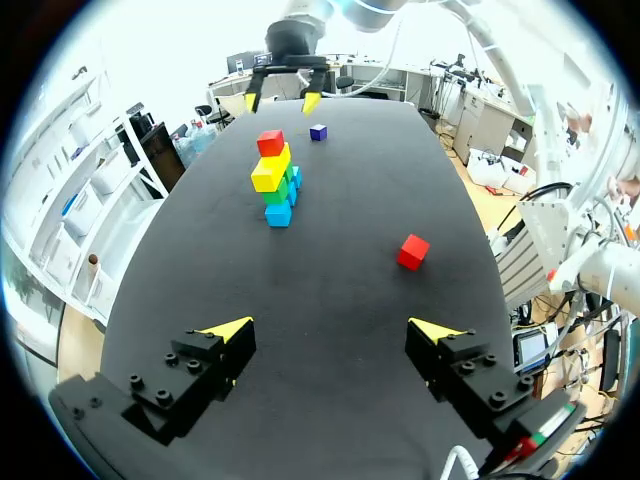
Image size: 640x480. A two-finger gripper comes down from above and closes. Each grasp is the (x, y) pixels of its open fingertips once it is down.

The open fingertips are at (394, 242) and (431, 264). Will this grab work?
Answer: Yes

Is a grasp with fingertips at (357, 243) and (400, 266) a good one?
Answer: No

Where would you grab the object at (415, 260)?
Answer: [[395, 246], [427, 265]]

